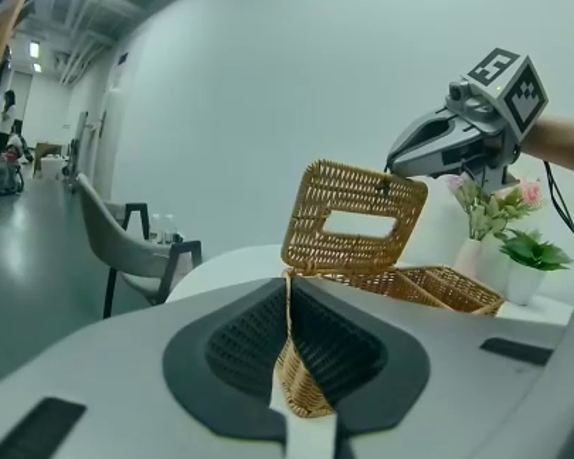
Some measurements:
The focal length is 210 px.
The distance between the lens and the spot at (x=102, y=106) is 199.0 cm.
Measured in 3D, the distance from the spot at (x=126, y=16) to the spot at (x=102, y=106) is 122.7 cm.
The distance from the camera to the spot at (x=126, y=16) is 140.4 cm.
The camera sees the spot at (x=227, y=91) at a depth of 87.8 cm.
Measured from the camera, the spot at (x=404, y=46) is 48.8 cm away.
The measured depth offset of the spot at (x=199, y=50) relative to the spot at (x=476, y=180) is 74.4 cm.
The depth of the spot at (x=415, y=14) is 43.2 cm.
